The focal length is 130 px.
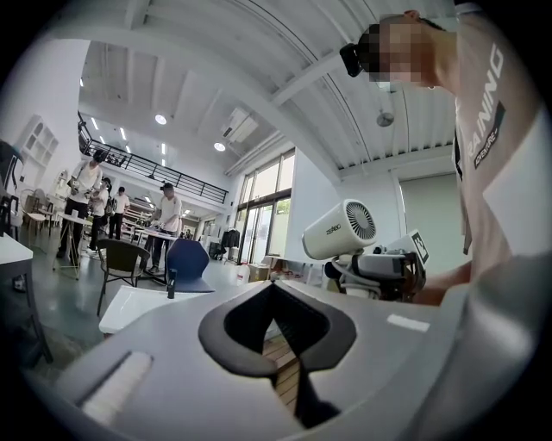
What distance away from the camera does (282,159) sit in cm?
466.1

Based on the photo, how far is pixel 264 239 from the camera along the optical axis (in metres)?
4.26

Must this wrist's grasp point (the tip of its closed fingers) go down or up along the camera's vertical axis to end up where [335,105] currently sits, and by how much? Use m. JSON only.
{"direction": "up", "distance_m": 1.487}

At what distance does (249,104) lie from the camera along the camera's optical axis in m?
1.19

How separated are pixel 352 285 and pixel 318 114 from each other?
2.03 metres

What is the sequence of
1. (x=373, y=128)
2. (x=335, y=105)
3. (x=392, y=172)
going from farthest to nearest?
(x=392, y=172) > (x=373, y=128) > (x=335, y=105)

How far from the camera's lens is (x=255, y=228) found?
15.481 feet

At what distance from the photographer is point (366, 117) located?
4.148 feet

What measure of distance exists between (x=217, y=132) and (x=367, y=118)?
581.1 cm

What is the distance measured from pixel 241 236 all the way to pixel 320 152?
425.5 centimetres

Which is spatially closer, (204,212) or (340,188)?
(340,188)

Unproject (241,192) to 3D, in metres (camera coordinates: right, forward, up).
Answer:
(-1.519, 6.002, 1.250)

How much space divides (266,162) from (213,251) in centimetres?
456.1

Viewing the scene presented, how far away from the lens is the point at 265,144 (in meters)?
4.56

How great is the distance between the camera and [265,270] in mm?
2574

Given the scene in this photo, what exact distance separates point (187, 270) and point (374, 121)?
296.5 centimetres

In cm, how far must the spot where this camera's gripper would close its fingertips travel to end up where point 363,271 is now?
9.8

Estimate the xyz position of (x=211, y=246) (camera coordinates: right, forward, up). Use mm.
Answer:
(-2864, 5596, -1292)

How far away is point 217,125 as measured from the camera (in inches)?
179.28

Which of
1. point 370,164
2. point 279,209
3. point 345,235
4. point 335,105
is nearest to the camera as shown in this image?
point 345,235

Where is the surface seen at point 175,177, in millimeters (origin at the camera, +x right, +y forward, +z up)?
(-4392, 4863, 1872)

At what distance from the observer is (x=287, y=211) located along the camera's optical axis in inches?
151.91

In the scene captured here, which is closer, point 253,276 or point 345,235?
point 345,235

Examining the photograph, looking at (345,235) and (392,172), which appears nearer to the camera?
(345,235)

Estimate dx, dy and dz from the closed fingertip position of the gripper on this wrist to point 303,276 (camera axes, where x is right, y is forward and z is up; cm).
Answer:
(48.9, 197.7, -94.2)

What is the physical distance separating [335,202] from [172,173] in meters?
6.45

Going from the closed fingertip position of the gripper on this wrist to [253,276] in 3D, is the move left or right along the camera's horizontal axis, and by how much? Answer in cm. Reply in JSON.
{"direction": "left", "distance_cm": 44.1}
